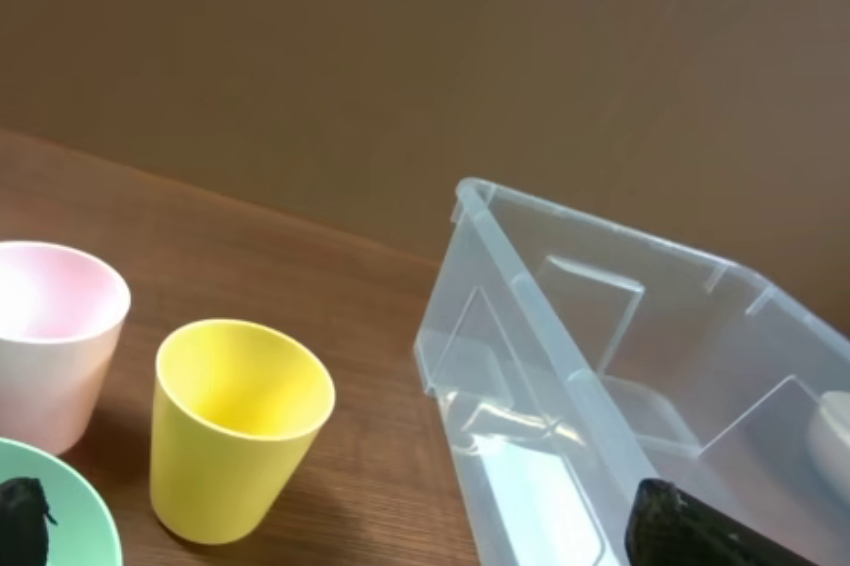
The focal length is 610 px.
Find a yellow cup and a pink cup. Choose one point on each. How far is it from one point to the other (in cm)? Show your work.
Yellow cup: at (241, 389), depth ≈ 30.1 cm
Pink cup: at (30, 296), depth ≈ 29.3 cm
Difference in the image plane ≈ 11.1 cm
Depth difference = 30.1 - 29.3 = 0.8 cm
Total distance = sqrt(difference in the image plane^2 + depth difference^2) = sqrt(11.1^2 + 0.8^2) = 11.1 cm
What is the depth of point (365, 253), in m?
0.603
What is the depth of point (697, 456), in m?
0.476
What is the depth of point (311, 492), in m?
0.325
